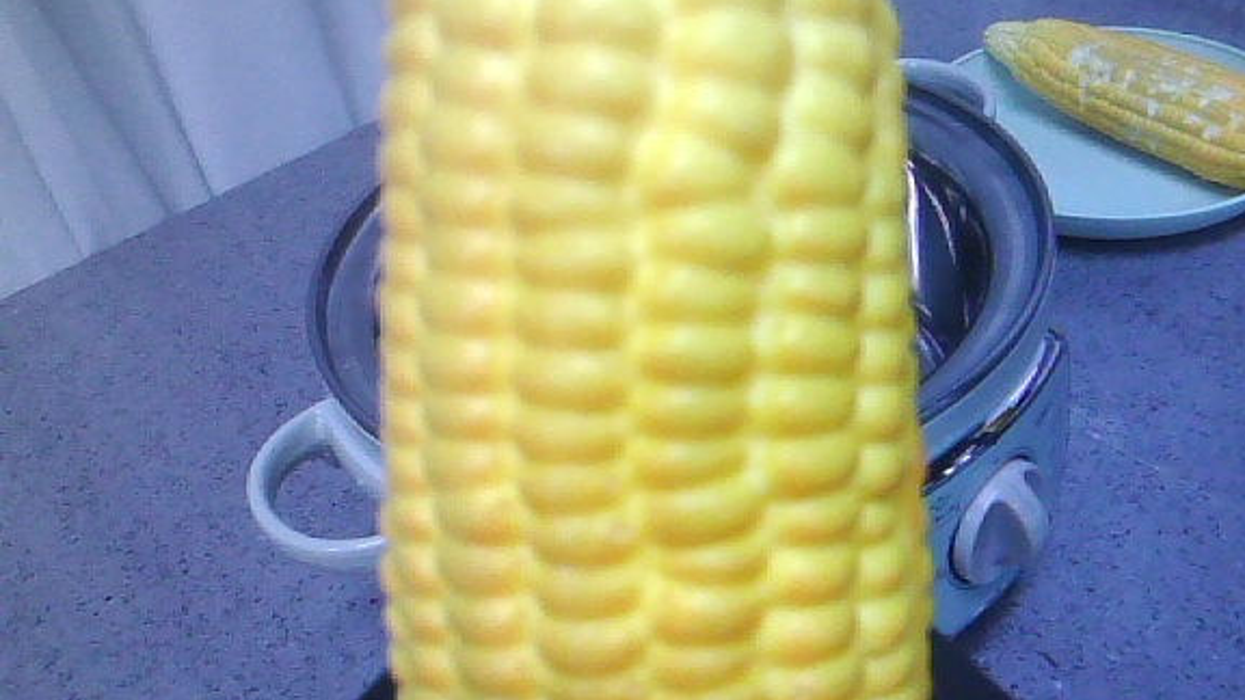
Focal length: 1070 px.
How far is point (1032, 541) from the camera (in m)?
0.30
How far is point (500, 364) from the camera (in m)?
0.08
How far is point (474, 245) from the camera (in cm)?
7.7
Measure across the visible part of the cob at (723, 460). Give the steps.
Physical size ~ 4.3 cm
Endpoints: (387, 460), (921, 460)
Size in the image = 921 - 387 = 534 px
